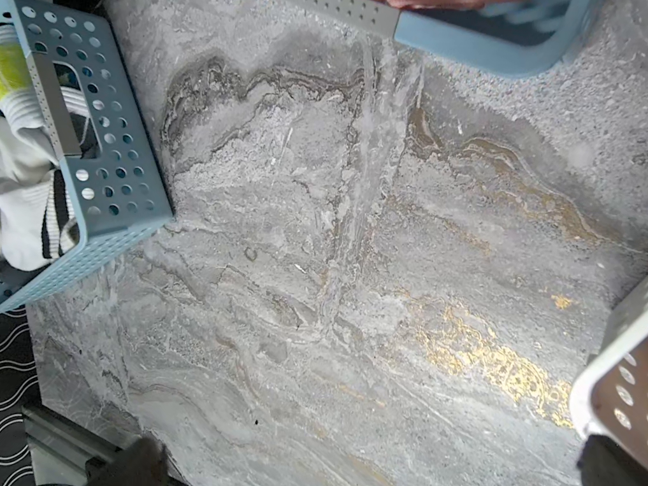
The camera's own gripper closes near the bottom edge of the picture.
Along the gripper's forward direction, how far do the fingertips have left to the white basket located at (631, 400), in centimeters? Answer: Approx. 6.4 centimeters.
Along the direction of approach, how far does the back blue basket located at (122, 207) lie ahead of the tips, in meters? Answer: About 0.260 meters, forward only.
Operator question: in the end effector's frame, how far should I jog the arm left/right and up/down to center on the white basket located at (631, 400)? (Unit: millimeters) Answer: To center the white basket located at (631, 400) on the tool axis, the gripper moves 103 millimeters to the right and 52 millimeters down.
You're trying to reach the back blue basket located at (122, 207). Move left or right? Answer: The answer is left.
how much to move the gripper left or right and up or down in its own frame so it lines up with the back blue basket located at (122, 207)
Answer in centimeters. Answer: The gripper should go 21.6 centimeters to the left and 6.3 centimeters down.
